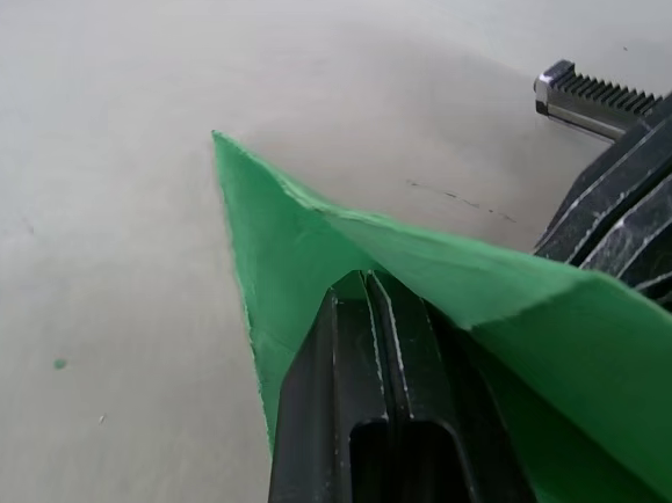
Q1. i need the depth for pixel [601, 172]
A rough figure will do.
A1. 9cm.

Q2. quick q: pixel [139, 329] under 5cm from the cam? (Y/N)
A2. N.

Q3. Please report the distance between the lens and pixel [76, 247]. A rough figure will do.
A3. 12cm.

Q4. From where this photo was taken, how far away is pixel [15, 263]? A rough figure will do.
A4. 12cm.

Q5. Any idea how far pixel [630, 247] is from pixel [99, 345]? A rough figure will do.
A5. 11cm.

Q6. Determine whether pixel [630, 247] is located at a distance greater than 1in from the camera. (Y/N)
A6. Y.

